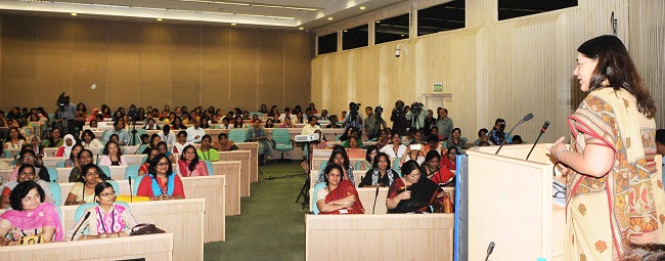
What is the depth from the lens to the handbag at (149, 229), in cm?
455.9
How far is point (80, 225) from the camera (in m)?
4.676
